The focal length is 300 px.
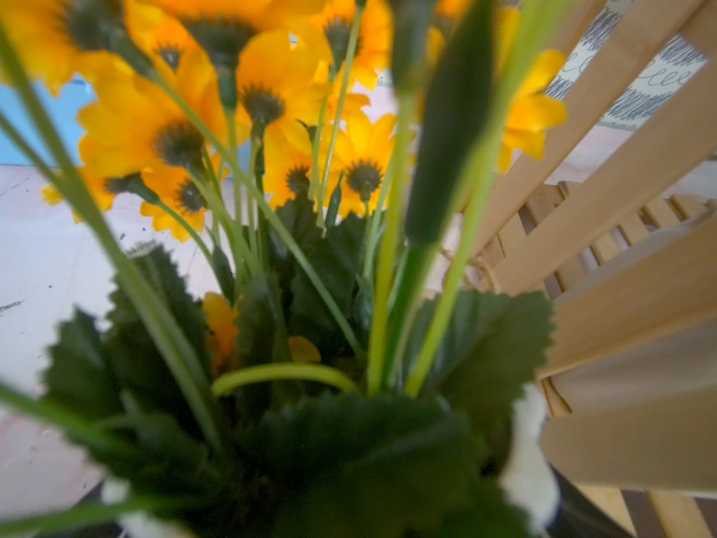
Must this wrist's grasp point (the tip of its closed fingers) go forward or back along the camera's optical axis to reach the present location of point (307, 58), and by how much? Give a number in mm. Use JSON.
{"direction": "back", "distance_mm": 26}

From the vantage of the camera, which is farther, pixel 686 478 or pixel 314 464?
pixel 686 478

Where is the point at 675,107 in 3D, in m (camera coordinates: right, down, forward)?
(0.094, -0.045, 0.099)

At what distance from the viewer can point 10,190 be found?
0.167 meters

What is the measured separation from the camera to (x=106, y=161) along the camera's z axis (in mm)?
67

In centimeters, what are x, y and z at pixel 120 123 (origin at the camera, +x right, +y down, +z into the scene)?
(-5.6, -3.2, 6.6)

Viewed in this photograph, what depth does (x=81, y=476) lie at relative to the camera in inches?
4.51

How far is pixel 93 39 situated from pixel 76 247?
0.502ft

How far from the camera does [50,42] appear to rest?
0.051 meters

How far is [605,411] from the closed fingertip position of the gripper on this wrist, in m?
0.094

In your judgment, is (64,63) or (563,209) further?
(563,209)

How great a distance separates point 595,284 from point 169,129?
14.4cm

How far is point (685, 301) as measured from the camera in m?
0.094

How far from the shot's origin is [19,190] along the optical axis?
6.61 inches

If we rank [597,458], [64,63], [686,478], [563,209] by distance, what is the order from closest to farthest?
[64,63] < [686,478] < [597,458] < [563,209]

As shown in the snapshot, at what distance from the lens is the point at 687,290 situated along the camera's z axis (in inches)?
3.67

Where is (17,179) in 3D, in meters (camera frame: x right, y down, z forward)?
(-0.217, -0.054, 0.170)

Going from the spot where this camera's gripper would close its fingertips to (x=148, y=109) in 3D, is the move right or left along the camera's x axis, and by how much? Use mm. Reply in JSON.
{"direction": "left", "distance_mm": 41}

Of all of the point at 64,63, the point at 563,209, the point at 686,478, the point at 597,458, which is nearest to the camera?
the point at 64,63

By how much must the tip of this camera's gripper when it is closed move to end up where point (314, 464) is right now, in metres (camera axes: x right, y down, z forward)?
(0.000, -0.012, -0.037)

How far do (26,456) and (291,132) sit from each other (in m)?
0.164

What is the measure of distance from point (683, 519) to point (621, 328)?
0.301ft

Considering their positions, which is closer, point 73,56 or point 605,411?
point 73,56

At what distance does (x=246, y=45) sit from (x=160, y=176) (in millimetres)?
39

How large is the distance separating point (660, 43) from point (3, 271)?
298 mm

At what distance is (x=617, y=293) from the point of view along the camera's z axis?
0.358 feet

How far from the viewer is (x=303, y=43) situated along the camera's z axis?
68 millimetres
